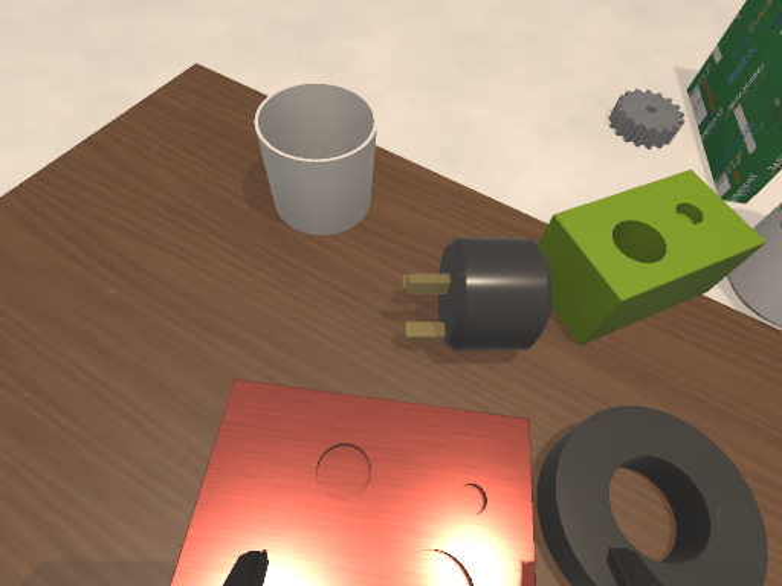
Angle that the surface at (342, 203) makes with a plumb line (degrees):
2
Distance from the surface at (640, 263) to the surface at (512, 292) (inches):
2
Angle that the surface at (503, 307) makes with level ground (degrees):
46
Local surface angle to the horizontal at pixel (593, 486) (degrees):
0
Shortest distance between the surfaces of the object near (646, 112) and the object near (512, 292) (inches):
5
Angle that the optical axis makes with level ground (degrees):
58
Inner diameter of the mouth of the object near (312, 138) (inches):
2
